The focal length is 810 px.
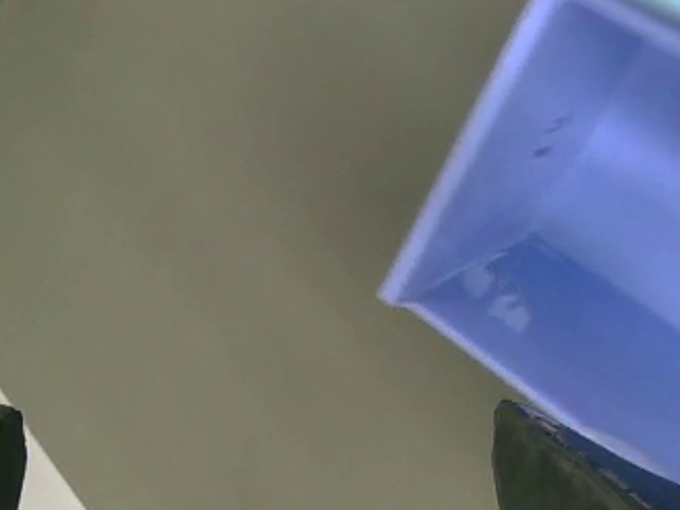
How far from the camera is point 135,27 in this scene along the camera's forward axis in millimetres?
313

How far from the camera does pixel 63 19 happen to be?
0.335 metres

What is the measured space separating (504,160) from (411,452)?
131mm

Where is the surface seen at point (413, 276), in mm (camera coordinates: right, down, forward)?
(16, 5, 180)

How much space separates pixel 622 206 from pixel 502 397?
0.228 ft

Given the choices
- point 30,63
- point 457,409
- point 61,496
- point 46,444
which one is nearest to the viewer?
point 457,409

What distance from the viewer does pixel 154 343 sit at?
1.123 feet

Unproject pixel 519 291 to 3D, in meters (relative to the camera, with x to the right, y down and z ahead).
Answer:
(0.045, 0.010, 0.210)

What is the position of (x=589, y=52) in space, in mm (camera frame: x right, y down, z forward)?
(53, -43, 184)

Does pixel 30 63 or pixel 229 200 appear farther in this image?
pixel 30 63

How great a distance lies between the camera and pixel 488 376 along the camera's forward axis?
259mm

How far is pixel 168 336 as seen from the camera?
0.336m

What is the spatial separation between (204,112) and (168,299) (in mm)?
80

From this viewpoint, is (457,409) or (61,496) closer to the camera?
(457,409)

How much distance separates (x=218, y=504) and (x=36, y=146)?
18.1 centimetres

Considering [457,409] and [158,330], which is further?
[158,330]

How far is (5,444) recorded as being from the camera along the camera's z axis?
13.2 centimetres

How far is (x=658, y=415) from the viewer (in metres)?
0.192

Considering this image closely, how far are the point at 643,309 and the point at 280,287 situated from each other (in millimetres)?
125

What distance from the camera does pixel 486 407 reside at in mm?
261

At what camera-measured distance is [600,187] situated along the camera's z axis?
0.228 metres

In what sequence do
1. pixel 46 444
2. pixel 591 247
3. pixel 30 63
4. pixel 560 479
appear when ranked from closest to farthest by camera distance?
pixel 560 479 → pixel 591 247 → pixel 30 63 → pixel 46 444

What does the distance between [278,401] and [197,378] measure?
42 millimetres
